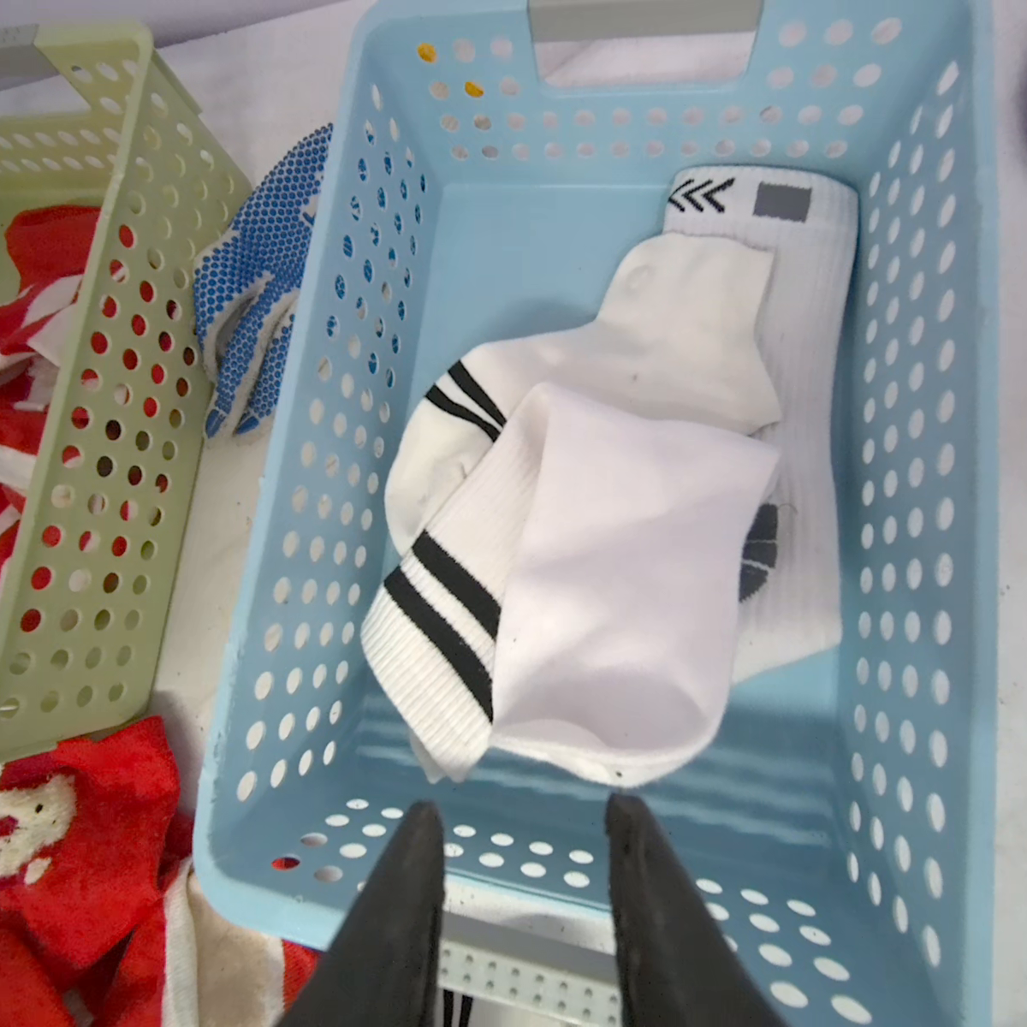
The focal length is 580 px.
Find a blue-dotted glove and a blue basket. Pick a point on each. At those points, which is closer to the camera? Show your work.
Blue-dotted glove: pixel (247, 280), depth ≈ 28.6 cm
Blue basket: pixel (829, 815), depth ≈ 21.2 cm
Compare the depths: 21.2 < 28.6
Closer to the camera: blue basket
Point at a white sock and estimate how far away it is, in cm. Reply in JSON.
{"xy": [783, 211], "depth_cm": 24.0}
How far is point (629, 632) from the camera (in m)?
0.18
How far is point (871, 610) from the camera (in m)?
0.20
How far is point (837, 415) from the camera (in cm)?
23.5
